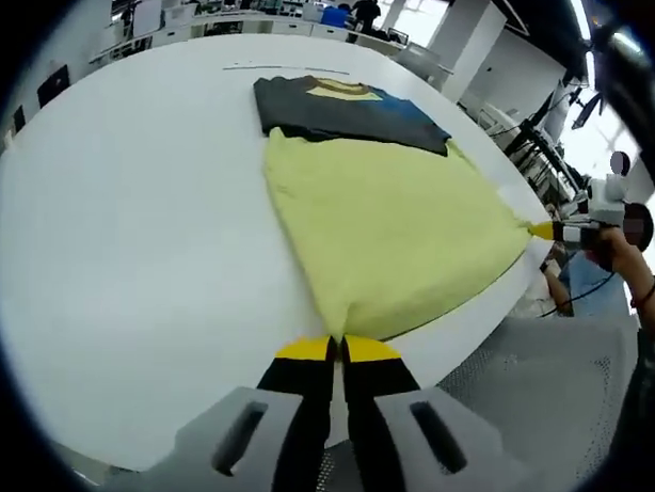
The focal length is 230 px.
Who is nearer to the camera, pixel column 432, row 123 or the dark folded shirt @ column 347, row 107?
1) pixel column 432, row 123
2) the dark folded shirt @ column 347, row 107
2
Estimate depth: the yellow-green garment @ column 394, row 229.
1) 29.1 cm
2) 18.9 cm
2
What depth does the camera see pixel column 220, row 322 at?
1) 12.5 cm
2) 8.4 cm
1
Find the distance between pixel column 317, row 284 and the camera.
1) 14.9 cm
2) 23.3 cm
1
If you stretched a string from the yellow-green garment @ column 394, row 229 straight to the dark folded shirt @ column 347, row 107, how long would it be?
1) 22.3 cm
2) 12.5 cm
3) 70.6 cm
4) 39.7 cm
1
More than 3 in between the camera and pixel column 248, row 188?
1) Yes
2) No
1
